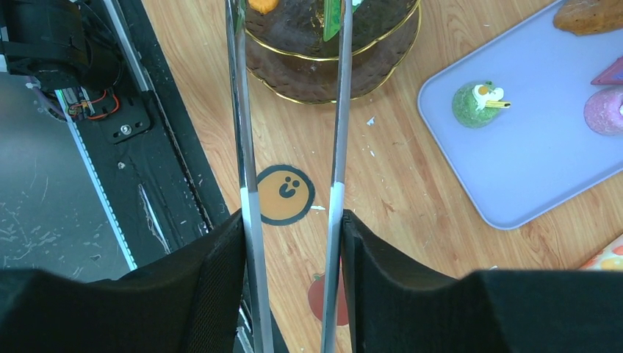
Operator: To be centred horizontally in the shot, must the lilac tray at pixel [526, 161] move to the right or to the left?
Robot: left
Operator: From the lilac tray at pixel [526, 161] to the pink cake at pixel [604, 104]: what is the 3D move in camera-relative left/right, up/down and forward/back?
Robot: right by 7.3 cm / up by 6.7 cm / back by 2.9 cm
Operator: is the green pastry at pixel [477, 104] to the right of the robot's gripper?
Robot: yes
Operator: Answer up or down. In the frame, which way is the lilac tray at pixel [526, 161] from the green pastry at pixel [477, 104]?
Robot: down
